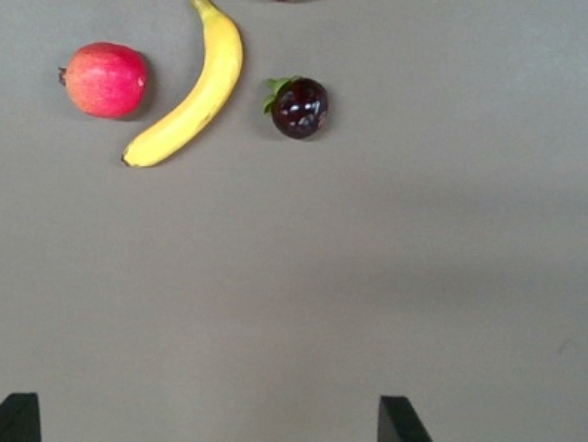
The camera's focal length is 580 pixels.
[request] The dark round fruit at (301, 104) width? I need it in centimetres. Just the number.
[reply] 5
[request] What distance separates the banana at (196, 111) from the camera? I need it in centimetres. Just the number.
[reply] 58
